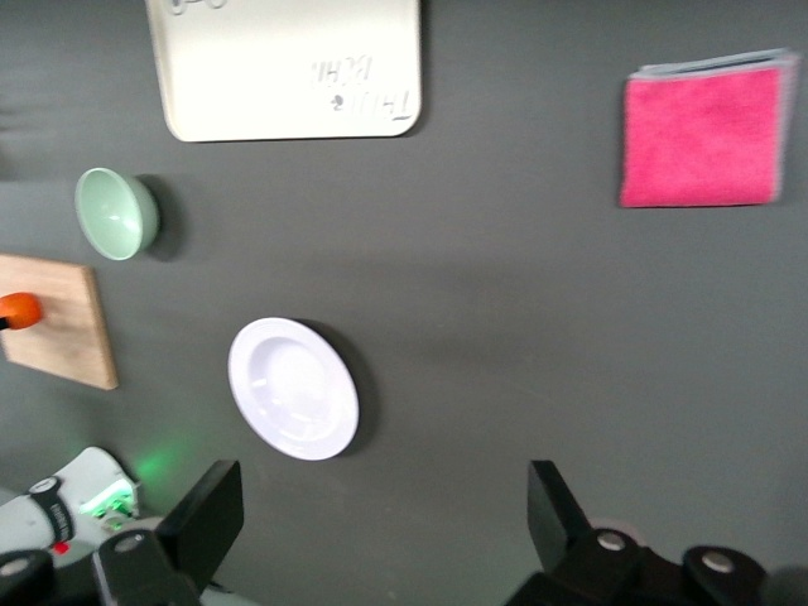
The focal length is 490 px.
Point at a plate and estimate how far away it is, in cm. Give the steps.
Position in the image: (293, 388)
Edges: (238, 334), (347, 443)
Size in pixels = √((347 − 238)² + (443 − 334)²) = 154 px
Actual size ≈ 21.9 cm
Distance from the camera = focal length × actual size / size in pixels = 490 × 21.9 / 154 = 69.7 cm
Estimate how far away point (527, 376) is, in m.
0.564
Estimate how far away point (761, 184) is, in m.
0.407
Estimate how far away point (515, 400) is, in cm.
57.9
